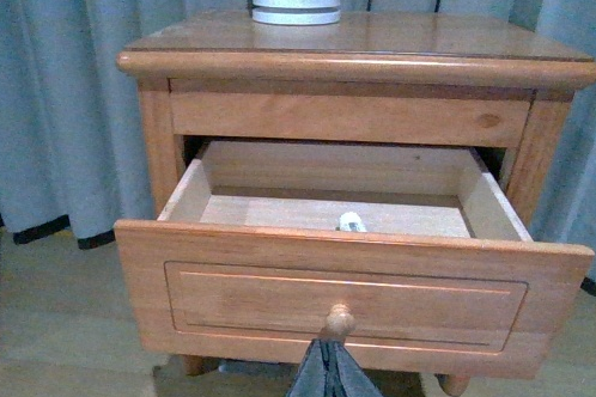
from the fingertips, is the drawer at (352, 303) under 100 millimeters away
nope
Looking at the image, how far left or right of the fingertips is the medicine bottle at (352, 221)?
right 7.4 centimeters
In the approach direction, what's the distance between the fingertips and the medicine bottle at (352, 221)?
40.4 centimeters
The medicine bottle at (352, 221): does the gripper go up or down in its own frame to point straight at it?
down
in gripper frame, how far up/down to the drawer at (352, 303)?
down 16.2 centimeters
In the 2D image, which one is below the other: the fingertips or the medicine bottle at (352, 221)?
the fingertips
